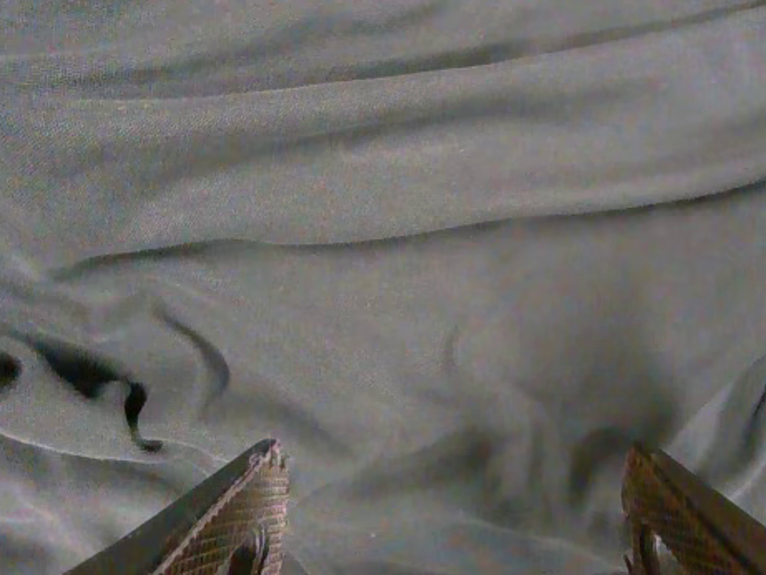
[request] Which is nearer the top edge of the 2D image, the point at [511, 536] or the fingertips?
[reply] The fingertips
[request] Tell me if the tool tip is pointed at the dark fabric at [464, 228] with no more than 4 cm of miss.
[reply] Yes
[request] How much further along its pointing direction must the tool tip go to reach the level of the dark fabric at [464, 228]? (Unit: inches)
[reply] 6.4 in
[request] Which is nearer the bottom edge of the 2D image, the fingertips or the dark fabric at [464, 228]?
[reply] The fingertips
